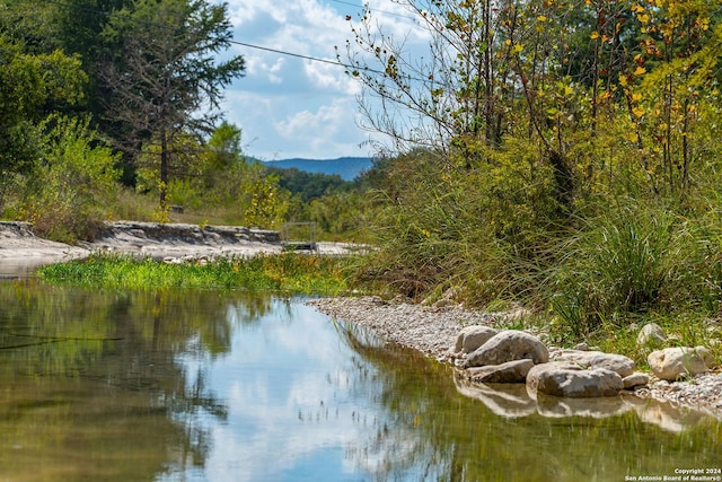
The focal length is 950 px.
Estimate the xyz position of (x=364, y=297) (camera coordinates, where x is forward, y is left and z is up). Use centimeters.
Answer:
(1282, -5, -76)

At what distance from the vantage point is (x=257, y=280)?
15695 mm

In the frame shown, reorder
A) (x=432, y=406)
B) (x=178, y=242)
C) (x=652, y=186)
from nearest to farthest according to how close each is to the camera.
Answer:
(x=432, y=406), (x=652, y=186), (x=178, y=242)

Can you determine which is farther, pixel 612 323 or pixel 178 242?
pixel 178 242

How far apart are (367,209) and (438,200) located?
2261 mm

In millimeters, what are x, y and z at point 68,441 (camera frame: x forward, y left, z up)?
(4691, 1442, -989)

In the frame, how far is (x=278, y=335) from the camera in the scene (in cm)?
948

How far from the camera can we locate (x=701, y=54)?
7.91 meters

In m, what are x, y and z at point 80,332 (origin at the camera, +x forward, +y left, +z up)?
(8.84, 2.60, -0.85)

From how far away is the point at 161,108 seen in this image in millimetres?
39188

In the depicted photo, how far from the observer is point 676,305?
25.8 ft

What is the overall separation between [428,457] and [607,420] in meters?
1.54

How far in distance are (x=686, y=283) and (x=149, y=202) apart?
28.5 metres

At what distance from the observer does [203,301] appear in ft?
41.0

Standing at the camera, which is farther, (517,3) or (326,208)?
(326,208)

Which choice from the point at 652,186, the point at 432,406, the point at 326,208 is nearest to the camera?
the point at 432,406

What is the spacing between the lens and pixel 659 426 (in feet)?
18.3

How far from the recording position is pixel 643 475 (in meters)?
4.41

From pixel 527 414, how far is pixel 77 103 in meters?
38.6

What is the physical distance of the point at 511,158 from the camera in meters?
10.6

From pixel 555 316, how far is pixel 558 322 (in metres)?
0.34

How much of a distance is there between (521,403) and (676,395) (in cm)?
108

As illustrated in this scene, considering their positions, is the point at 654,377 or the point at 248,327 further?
the point at 248,327
